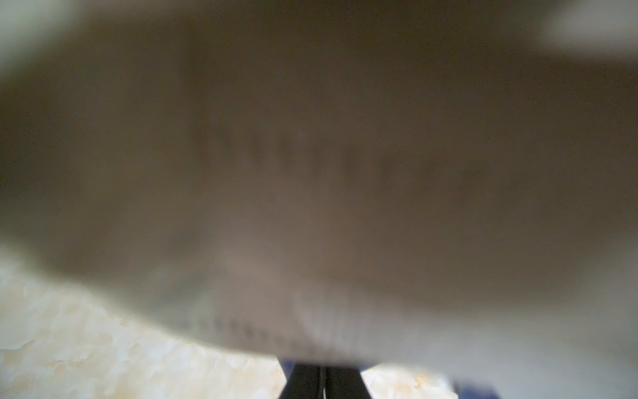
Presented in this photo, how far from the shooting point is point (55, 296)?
0.209 m

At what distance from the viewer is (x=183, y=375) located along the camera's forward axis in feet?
0.627

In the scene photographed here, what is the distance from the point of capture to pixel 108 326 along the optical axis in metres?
0.202

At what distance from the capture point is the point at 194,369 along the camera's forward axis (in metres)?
0.193

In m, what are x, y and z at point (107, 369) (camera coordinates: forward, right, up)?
(0.190, -0.182, -0.142)

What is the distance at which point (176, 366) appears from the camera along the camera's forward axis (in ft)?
0.633

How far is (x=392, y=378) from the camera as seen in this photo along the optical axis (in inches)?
7.75

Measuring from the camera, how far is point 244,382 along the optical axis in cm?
19.1

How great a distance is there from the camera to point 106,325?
0.663 feet

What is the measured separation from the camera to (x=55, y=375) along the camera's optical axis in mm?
187

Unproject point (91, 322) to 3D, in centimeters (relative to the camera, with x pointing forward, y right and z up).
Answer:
(20.2, -20.8, -11.1)
